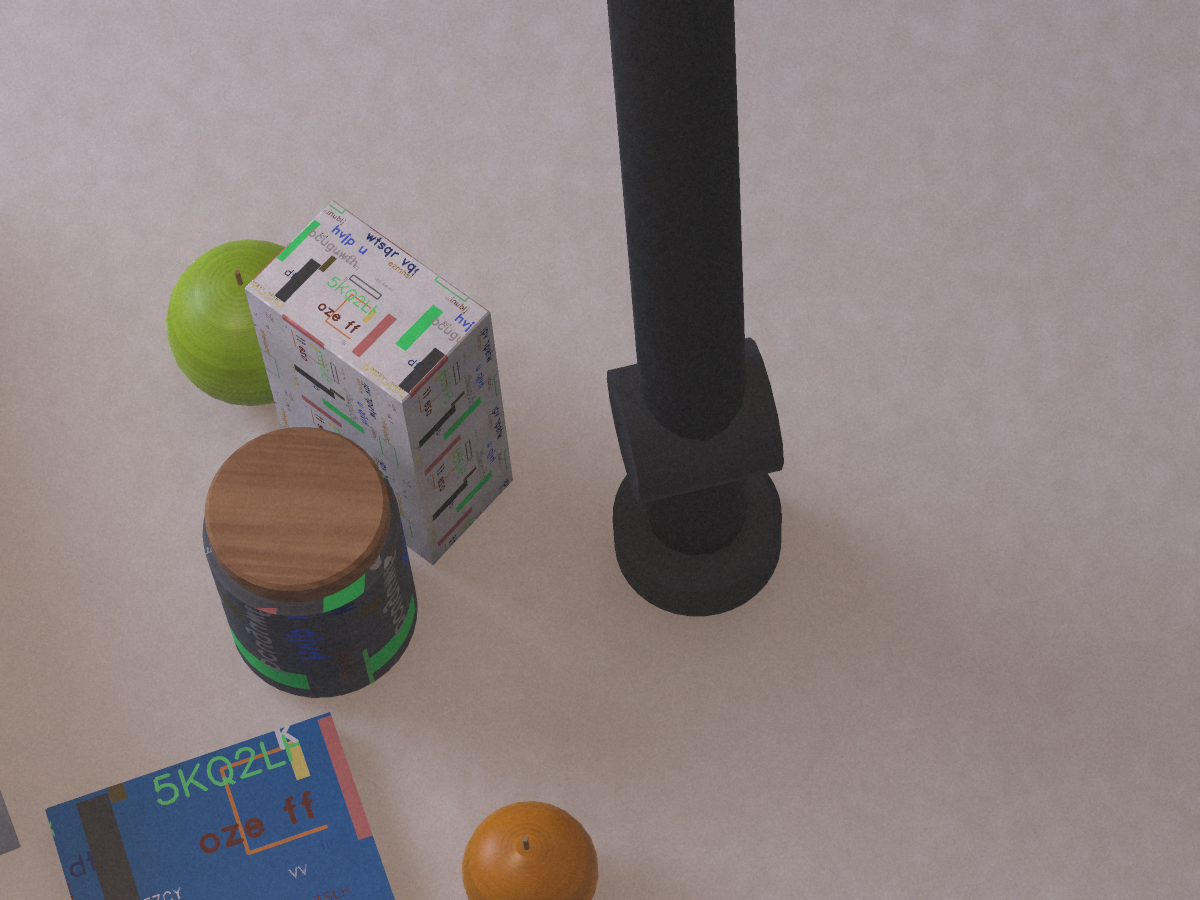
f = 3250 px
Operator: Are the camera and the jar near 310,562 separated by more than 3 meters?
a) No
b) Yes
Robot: a) No
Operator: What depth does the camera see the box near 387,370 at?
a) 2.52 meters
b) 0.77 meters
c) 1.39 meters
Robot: c) 1.39 meters
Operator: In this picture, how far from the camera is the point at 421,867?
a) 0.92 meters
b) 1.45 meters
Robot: b) 1.45 meters
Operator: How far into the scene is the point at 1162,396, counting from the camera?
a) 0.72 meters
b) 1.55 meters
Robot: b) 1.55 meters
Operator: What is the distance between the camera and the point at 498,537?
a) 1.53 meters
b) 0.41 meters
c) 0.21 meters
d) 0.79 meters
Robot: a) 1.53 meters
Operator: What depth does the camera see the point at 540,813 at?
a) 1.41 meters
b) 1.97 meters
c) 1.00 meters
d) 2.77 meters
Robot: a) 1.41 meters
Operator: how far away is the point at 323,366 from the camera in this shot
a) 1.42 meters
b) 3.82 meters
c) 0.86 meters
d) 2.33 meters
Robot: a) 1.42 meters
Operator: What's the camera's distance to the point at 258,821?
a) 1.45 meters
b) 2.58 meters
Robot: a) 1.45 meters
